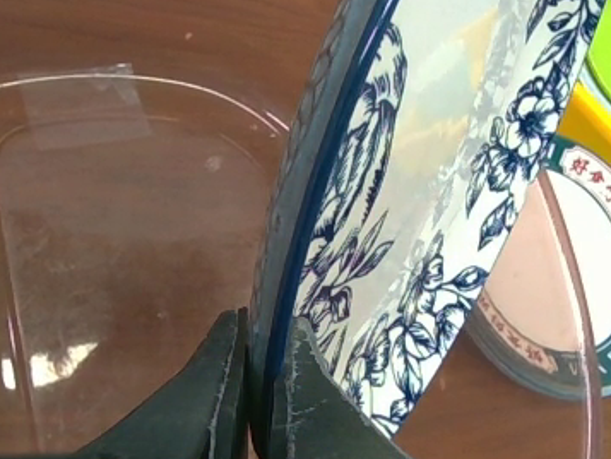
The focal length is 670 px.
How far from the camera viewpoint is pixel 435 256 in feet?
0.84

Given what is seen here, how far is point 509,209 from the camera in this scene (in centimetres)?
28.0

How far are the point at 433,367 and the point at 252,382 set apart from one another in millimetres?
164

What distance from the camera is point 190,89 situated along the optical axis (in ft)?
1.53

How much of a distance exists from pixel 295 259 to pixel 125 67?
38.9 centimetres

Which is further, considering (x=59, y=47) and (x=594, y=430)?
(x=59, y=47)

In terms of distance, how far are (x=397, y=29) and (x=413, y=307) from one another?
0.444ft

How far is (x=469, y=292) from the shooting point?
0.905ft

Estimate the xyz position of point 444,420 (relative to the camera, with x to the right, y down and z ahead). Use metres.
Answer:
(0.096, 0.132, 0.464)

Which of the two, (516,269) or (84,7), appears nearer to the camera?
(516,269)

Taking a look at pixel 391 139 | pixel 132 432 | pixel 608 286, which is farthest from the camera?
pixel 608 286

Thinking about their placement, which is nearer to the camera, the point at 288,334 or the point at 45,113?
the point at 288,334

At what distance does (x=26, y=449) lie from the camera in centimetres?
35.8

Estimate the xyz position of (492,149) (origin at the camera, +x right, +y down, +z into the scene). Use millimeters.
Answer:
(73, -31, 261)

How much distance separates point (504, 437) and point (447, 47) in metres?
0.38

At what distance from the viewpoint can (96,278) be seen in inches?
15.79

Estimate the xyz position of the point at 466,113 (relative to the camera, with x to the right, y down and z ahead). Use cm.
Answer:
(5.3, -3.8, 22.1)

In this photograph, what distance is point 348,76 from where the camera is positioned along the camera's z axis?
9.2 centimetres

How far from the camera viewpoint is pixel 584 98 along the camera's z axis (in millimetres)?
533

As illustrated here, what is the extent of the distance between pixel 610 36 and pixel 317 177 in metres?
0.61

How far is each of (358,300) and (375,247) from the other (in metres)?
0.02

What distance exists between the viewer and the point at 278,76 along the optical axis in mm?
501

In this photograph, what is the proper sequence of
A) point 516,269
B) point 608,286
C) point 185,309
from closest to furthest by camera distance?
point 516,269 → point 185,309 → point 608,286
